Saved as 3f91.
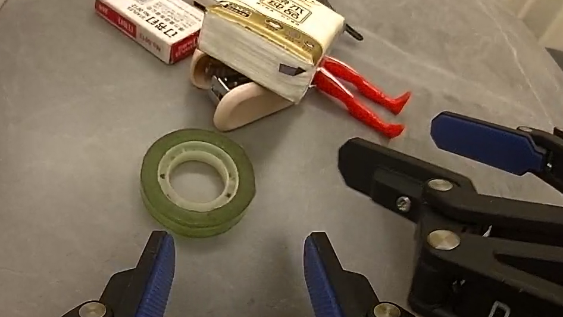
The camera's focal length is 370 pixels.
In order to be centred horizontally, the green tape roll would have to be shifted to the right.
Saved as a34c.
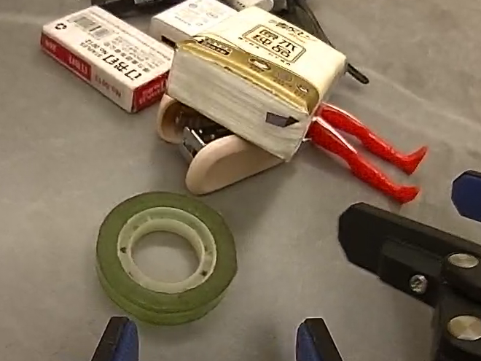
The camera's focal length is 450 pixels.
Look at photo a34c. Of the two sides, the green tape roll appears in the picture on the left.
